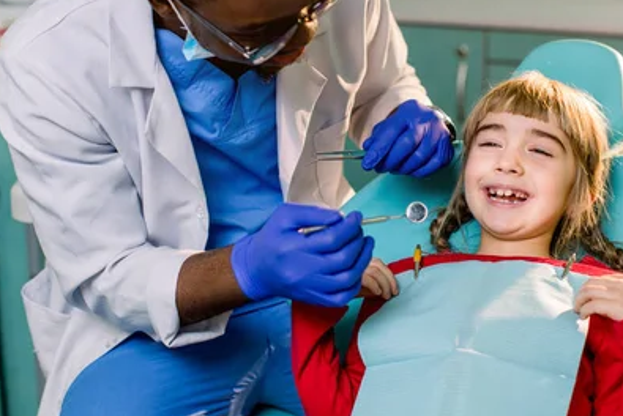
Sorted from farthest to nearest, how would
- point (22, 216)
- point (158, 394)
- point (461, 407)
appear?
1. point (22, 216)
2. point (158, 394)
3. point (461, 407)

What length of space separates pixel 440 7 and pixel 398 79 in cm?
123

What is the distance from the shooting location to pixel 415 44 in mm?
2912

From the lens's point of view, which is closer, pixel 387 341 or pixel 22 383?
pixel 387 341

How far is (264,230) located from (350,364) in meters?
0.26

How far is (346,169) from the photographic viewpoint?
9.91 ft

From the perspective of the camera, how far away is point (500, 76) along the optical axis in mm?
2800

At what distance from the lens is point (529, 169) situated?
1.56m

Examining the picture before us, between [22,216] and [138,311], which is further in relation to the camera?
[22,216]

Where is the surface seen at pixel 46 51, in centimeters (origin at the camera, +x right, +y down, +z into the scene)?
(-34, -20, 152)

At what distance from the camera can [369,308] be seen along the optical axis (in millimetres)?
1546

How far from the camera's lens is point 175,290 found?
1449 mm

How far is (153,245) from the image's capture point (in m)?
1.61

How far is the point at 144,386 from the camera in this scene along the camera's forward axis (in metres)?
1.55

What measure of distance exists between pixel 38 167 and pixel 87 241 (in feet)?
0.38

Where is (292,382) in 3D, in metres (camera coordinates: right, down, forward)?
(-0.03, 0.24, 1.65)

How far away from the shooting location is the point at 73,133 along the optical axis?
1.52 m

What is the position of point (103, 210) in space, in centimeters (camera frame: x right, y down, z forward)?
(-27, 0, 153)

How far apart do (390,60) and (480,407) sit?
704 millimetres

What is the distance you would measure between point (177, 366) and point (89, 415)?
13cm

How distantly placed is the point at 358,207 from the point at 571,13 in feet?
4.65

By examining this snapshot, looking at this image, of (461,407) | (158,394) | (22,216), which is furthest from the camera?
(22,216)

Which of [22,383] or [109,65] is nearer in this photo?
[109,65]
